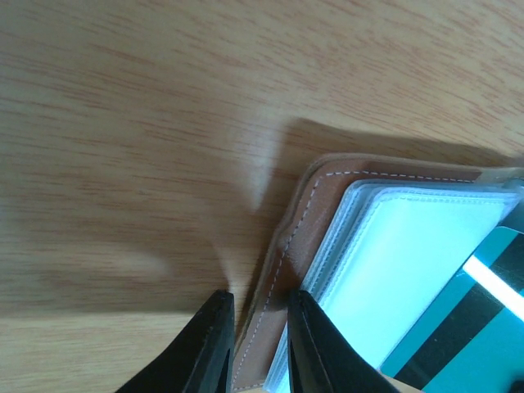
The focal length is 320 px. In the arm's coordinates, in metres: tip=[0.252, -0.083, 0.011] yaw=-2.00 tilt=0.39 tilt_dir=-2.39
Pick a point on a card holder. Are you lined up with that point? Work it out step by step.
Card holder: at (321, 188)
Where the gripper would land: (261, 307)
Offset right in the picture ≈ 0.016 m
Offset up in the picture ≈ 0.038 m
Picture right, in the arm's axes = (cos(yaw), sin(yaw)) = (cos(-2.00), sin(-2.00)) = (-0.416, -0.909)
Picture up, in the arm's axes = (-sin(yaw), cos(yaw)) = (0.909, -0.416)
Move = offset right × picture right + offset up × picture up = 0.016 × (-0.416, -0.909) + 0.038 × (0.909, -0.416) = (0.028, -0.030) m
Target = tip + move = (0.252, -0.083) + (0.028, -0.030) = (0.280, -0.113) m
Distance to move = √(0.028² + (-0.030)²) = 0.041 m
Lined up (within 0.02 m)? 0.041 ≥ 0.02, so no
